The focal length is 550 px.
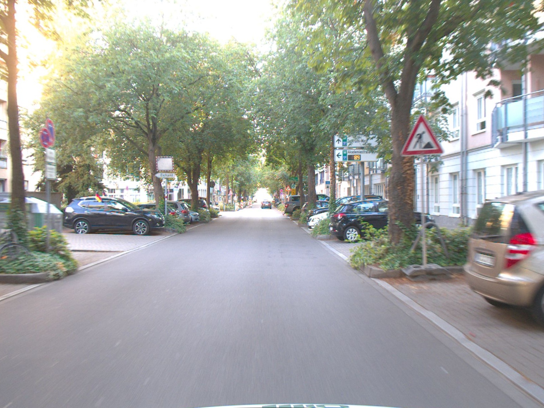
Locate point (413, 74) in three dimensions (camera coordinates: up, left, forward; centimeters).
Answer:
(255, -294, 1134)

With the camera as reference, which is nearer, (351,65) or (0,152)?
(351,65)

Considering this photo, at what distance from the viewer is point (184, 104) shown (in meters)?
27.1

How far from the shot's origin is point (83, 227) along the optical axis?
83.6ft

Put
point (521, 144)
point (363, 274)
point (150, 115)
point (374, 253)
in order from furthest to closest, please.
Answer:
point (150, 115) > point (521, 144) > point (374, 253) > point (363, 274)

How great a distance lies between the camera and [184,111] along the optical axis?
28.2 m

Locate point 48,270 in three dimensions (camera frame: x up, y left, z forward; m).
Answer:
(-1.29, 4.57, 11.27)

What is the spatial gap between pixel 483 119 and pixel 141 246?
14593 millimetres

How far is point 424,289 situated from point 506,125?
10.7m

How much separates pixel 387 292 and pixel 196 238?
48.6 ft

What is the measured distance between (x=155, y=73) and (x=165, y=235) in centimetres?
715

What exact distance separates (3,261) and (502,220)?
31.1ft

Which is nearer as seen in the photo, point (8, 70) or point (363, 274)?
point (363, 274)

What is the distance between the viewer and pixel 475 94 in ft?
76.8

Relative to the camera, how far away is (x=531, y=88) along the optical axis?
1827cm

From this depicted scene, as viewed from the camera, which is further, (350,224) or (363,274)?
(350,224)

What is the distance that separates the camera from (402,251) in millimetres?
11313

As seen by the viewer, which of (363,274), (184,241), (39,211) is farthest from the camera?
(184,241)

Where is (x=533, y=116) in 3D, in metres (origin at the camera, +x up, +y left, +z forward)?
(2.62, -8.17, 17.08)

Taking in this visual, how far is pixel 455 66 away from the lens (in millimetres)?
12805

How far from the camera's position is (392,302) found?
8.38 metres

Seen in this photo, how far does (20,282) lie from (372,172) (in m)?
32.7

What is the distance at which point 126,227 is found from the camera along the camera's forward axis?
25.7 m
